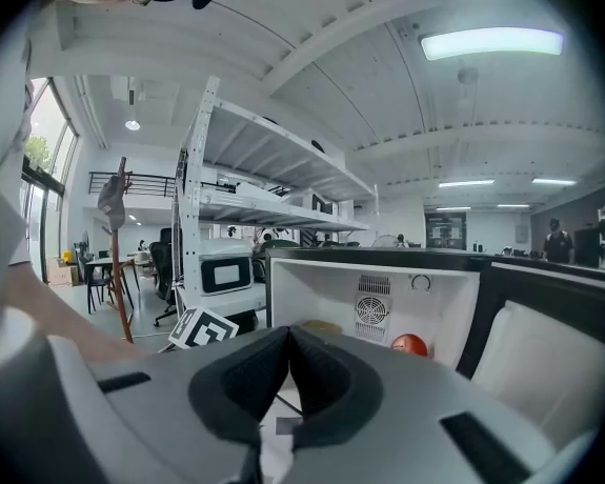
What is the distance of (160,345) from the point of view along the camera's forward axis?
3.312 feet

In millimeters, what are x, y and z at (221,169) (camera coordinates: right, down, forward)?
(-613, -562, 1076)

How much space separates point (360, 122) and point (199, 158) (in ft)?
7.408

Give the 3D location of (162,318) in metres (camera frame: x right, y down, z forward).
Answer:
(-1.694, 0.919, 1.391)

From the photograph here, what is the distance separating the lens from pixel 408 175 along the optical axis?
10.819 feet

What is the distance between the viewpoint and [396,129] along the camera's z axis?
1.896 meters

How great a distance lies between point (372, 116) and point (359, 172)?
143.9 centimetres

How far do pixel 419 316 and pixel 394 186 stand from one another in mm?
4595

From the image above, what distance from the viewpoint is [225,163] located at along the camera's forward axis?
103.6 centimetres

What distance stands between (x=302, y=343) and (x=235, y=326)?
163 mm

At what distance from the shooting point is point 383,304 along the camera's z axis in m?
0.391

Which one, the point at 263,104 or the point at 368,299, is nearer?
the point at 368,299

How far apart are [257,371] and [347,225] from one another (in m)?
1.308

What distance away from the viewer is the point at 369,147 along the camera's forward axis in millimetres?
2423

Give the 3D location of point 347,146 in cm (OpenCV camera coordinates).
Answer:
(78.3, -162.3, 246.3)

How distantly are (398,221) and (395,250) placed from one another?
5241mm

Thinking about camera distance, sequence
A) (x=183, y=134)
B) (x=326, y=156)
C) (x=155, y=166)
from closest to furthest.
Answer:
(x=326, y=156) < (x=183, y=134) < (x=155, y=166)

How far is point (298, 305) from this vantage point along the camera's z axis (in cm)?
43.3

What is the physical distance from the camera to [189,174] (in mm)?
442

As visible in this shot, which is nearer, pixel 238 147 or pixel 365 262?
pixel 365 262

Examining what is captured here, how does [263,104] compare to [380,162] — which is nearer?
[263,104]

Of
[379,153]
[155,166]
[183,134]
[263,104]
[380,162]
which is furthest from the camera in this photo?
[155,166]

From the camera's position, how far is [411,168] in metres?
2.969
